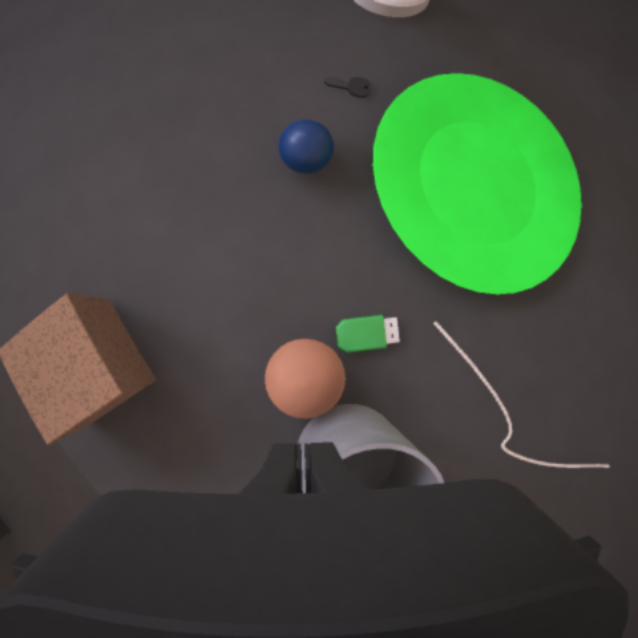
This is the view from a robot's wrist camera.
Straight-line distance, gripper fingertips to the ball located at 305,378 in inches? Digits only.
5.4
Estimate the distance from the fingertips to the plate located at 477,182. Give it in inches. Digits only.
11.8
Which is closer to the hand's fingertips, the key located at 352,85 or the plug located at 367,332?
plug
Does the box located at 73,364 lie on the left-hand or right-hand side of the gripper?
left
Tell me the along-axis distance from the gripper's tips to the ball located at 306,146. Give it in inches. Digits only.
6.6
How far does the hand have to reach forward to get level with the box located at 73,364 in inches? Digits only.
4.7
